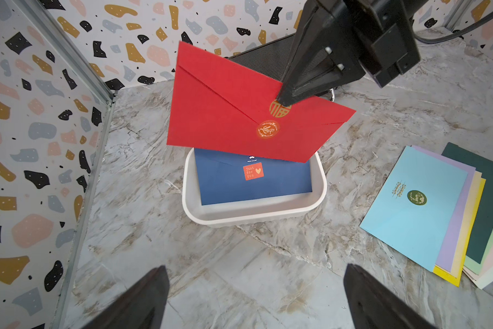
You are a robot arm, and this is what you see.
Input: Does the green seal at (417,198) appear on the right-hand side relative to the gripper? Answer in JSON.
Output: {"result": true}
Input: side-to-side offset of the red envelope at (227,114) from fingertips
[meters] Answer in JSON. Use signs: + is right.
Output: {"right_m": -0.031}
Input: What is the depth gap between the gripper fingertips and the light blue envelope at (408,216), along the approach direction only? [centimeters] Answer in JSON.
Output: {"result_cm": 20.1}
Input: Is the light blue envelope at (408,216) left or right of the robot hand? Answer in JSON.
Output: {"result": "right"}
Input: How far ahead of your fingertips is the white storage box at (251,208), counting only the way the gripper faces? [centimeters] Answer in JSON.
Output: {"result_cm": 22.7}
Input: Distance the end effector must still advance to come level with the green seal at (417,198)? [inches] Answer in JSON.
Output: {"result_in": 9.1}
